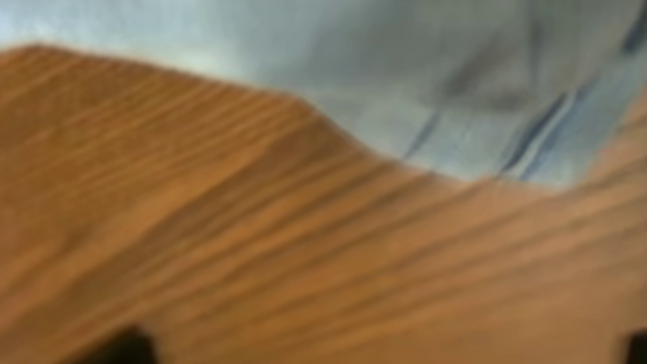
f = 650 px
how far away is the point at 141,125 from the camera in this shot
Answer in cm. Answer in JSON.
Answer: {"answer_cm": 16.9}
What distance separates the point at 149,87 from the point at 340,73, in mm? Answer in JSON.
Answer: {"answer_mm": 68}
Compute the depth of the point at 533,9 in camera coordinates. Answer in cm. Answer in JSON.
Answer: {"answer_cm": 8.9}
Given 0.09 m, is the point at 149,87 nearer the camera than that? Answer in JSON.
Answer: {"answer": false}
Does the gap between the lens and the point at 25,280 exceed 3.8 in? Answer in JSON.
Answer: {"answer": true}
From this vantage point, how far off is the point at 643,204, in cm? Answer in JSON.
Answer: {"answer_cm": 14.7}
